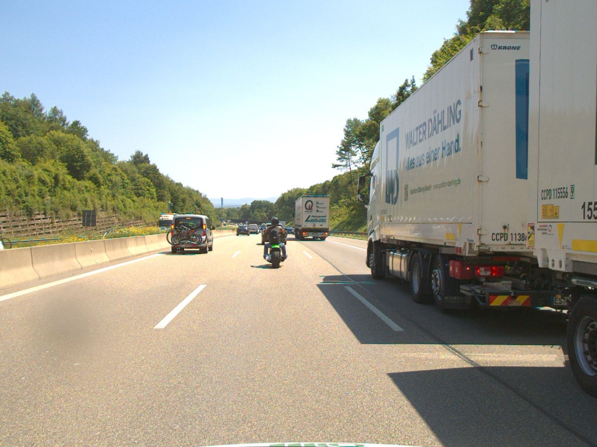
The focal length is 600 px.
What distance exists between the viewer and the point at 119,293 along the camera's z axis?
12715mm

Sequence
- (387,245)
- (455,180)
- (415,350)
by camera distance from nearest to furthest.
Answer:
(415,350), (455,180), (387,245)

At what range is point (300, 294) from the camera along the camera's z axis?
12841 mm

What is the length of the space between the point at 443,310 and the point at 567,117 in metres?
5.24

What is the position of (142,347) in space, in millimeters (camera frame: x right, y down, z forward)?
(-1937, 1468, 7455)

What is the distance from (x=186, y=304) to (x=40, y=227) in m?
71.5

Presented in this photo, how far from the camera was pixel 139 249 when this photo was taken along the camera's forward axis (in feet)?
90.9

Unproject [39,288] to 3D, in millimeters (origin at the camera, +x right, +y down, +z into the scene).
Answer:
(-5855, 1401, 13501)

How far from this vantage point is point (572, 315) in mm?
6669

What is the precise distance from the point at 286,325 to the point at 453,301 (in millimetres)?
2918

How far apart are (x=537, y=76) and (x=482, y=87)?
2.62 feet

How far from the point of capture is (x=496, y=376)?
6.17 metres

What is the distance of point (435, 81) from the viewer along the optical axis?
10.6m

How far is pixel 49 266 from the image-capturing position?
16.1 m

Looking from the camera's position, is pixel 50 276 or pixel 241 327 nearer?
pixel 241 327

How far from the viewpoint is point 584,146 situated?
565 cm

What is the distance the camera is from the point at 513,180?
7607 millimetres

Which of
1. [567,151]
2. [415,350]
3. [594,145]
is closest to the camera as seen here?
[594,145]

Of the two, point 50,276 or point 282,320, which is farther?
point 50,276

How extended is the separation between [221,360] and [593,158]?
421 cm

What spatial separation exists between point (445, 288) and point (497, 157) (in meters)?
3.05

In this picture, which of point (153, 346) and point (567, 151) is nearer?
point (567, 151)

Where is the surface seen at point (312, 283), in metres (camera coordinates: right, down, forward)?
(0.36, 1.44, 15.21)
